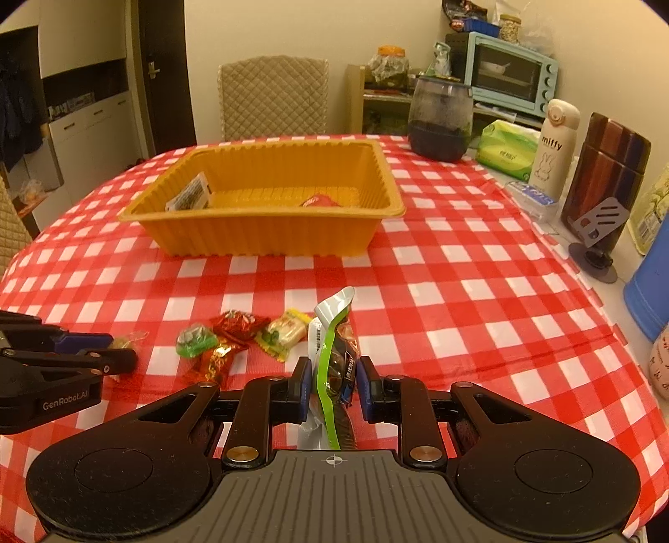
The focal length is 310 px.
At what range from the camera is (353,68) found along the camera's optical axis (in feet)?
3.266

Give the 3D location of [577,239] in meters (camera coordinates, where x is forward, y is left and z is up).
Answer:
(0.365, -0.369, 0.074)

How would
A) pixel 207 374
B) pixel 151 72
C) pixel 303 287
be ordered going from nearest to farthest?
pixel 207 374
pixel 303 287
pixel 151 72

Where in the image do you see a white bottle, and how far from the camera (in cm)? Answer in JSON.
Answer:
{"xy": [554, 146], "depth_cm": 38.0}

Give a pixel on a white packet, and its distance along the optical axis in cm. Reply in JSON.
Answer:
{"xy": [190, 194], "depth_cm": 33.4}

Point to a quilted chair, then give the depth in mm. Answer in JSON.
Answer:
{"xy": [274, 98], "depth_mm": 1037}

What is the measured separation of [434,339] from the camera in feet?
0.765

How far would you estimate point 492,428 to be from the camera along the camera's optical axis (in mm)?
62

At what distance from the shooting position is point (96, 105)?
1.683m

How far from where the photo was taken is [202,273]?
0.289 metres

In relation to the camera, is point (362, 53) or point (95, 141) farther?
point (95, 141)

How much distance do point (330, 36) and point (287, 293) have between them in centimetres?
134.4

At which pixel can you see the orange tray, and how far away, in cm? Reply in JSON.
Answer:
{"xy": [268, 238], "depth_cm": 28.5}

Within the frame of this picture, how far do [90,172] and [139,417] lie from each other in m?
2.777

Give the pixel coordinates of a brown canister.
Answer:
(606, 176)

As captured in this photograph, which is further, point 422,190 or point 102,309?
point 422,190

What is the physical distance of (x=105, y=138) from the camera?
1922 millimetres

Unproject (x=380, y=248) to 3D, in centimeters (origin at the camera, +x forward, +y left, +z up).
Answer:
(32.1, -4.8, 4.2)

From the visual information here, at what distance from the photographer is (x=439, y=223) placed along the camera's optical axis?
35.9cm

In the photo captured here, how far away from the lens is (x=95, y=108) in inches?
65.97

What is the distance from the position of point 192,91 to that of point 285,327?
147.2cm

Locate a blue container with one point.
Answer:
(652, 288)

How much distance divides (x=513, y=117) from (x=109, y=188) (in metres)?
1.329
